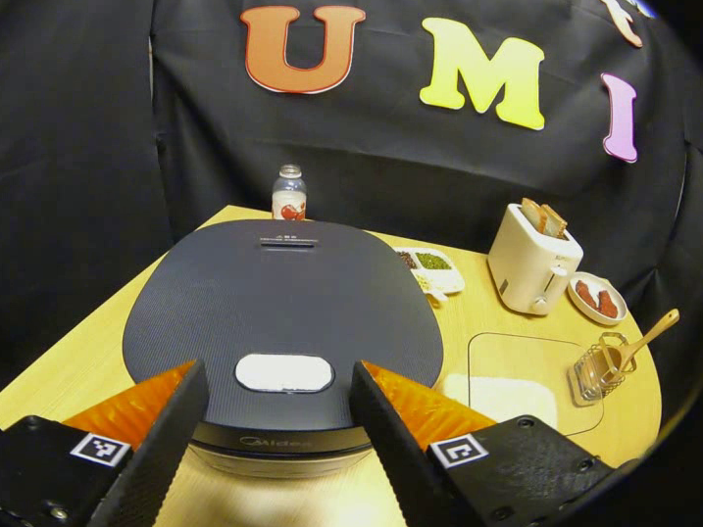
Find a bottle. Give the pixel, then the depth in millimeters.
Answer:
(288,192), 493 millimeters

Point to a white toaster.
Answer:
(532,260)

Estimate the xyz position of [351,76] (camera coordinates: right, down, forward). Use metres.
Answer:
(0.021, -0.484, 0.603)

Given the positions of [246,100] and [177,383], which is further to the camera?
[246,100]

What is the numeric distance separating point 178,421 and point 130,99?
85.9 cm

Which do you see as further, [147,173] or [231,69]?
[147,173]

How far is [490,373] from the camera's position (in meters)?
0.377

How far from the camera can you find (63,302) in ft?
1.857

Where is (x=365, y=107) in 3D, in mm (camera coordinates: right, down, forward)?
(47, -405, 640)

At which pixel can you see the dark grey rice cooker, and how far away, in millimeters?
(282,309), 188 millimeters

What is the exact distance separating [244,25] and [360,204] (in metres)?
0.611

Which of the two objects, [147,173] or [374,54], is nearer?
[374,54]

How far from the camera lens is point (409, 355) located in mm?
174

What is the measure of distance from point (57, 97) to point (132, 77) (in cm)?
22.0

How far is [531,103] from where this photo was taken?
1.905 feet

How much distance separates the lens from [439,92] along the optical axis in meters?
0.607

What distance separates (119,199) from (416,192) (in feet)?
2.541

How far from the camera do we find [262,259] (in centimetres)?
22.9

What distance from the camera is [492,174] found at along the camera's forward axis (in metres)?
0.686

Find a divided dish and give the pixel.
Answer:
(434, 267)

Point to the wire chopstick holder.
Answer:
(596, 368)

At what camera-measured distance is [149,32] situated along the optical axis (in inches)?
18.65

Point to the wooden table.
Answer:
(292, 514)
